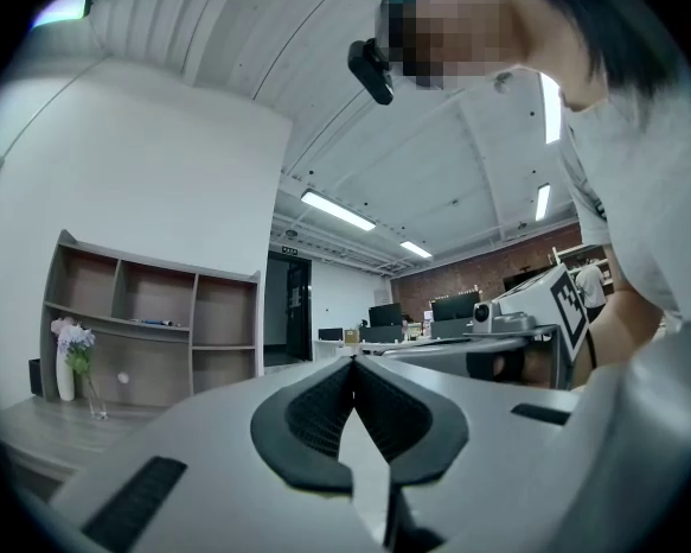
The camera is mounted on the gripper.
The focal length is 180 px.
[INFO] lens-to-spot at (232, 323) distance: 73 centimetres
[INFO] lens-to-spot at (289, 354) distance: 381 centimetres
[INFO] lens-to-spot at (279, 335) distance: 374 centimetres
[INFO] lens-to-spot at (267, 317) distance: 366 centimetres
